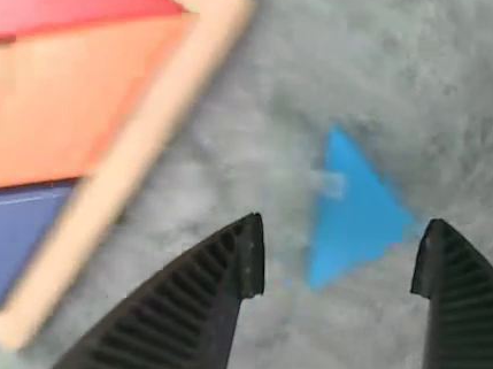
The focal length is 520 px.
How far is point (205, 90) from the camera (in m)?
0.131
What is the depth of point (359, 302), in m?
0.157
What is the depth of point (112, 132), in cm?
12.3
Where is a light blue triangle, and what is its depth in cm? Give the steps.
Pixel: (352, 208)
Endpoints: (315, 205), (414, 222)
Span in the image = √((414 − 315)² + (222 − 205)²) = 100 px
True span ≈ 2.9 cm
Depth = focal length × true span ÷ span in the image = 520 × 2.9 ÷ 100 = 15.1 cm
